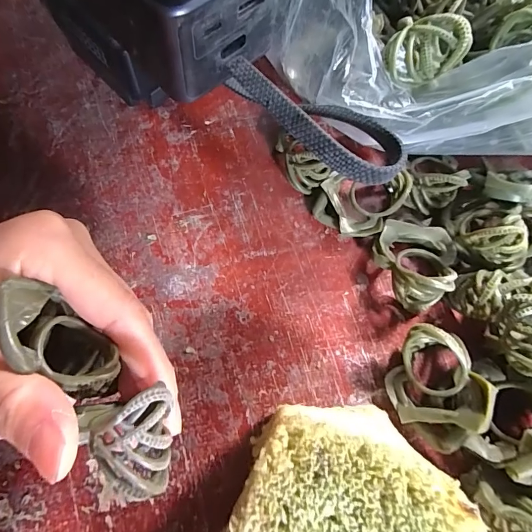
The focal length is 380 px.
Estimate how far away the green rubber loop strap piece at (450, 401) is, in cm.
15.1
